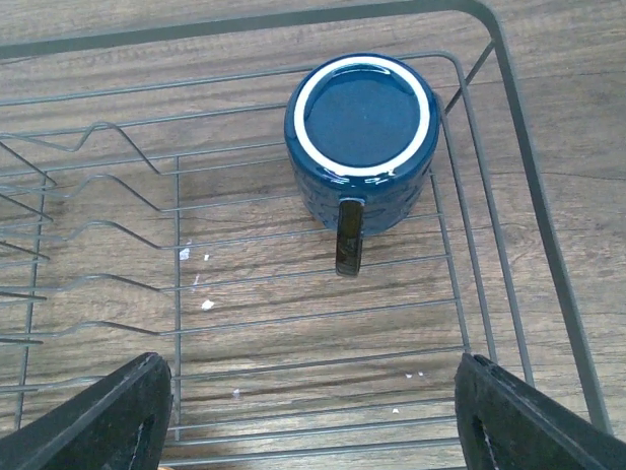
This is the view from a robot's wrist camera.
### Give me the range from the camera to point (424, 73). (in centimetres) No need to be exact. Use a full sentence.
The camera sees point (424, 73) at a depth of 34 cm.

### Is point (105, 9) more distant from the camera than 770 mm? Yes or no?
no

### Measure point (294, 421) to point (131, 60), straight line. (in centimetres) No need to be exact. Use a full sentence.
Point (294, 421) and point (131, 60) sit about 33 cm from each other.

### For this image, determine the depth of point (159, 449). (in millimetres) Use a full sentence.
The range from the camera to point (159, 449) is 90 mm.

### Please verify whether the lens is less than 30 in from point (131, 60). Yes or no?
yes

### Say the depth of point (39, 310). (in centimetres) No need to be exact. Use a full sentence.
The range from the camera to point (39, 310) is 29 cm.

